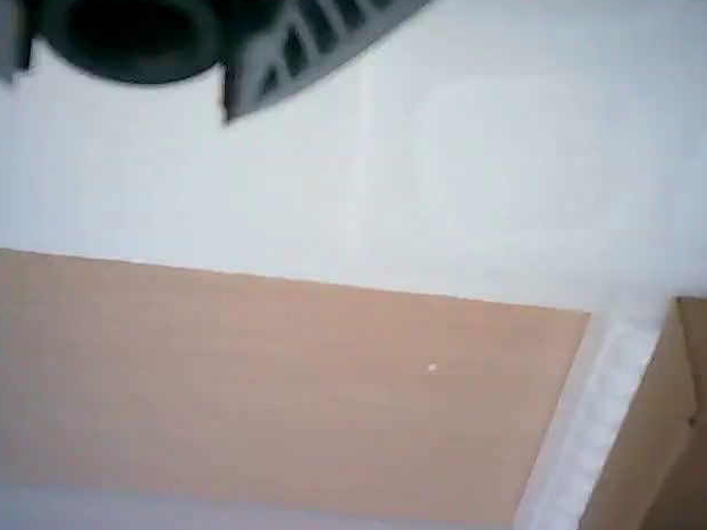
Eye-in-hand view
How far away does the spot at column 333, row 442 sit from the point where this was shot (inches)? 10.6 inches
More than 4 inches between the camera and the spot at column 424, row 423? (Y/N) Y
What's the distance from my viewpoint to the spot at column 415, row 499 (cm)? 28.6 centimeters
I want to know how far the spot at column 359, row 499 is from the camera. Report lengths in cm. 28.8 centimeters
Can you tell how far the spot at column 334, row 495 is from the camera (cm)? 28.8 centimeters
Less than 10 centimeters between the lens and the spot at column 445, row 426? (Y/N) N
